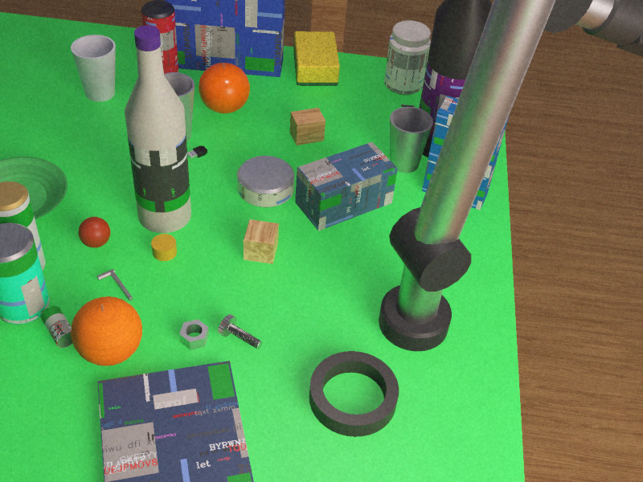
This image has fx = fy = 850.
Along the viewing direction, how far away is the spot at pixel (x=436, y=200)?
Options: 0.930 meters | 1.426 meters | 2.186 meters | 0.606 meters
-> 0.930 meters
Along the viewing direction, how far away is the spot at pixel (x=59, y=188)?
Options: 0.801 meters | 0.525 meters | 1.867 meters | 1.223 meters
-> 1.223 meters
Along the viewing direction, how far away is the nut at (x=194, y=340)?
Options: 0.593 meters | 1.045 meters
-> 1.045 meters
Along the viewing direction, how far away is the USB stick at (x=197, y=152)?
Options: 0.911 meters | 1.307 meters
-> 1.307 meters
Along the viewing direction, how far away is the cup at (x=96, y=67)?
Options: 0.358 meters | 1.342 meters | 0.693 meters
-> 1.342 meters
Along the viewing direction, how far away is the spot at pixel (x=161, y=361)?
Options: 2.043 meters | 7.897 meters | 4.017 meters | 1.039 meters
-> 1.039 meters
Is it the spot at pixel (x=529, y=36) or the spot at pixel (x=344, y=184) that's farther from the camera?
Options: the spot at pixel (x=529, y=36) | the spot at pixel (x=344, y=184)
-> the spot at pixel (x=344, y=184)
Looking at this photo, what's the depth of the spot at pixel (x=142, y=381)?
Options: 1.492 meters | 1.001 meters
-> 1.001 meters
